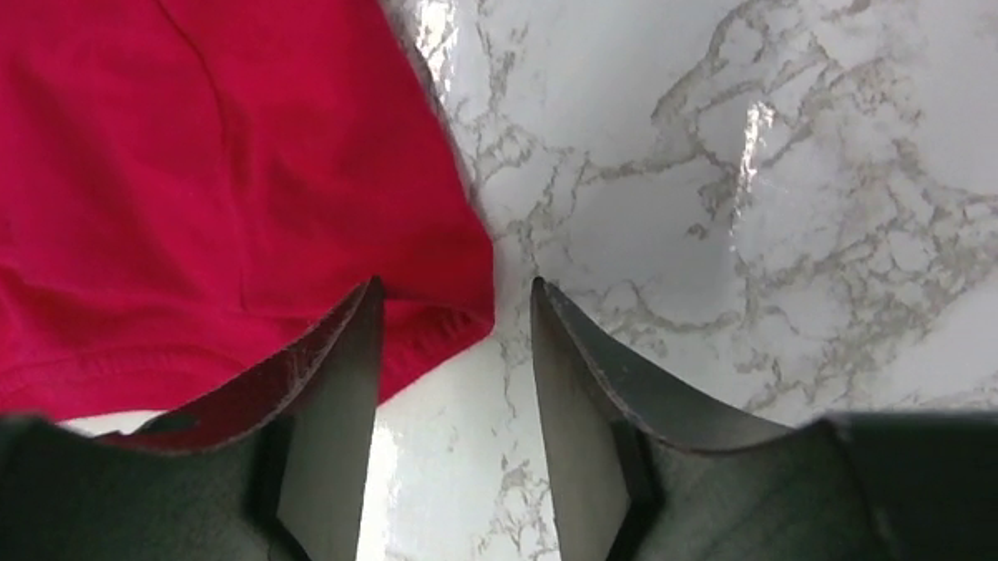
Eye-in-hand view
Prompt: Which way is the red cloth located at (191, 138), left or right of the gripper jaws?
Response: left

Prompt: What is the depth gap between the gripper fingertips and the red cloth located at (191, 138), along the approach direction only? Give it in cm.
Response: 3.6

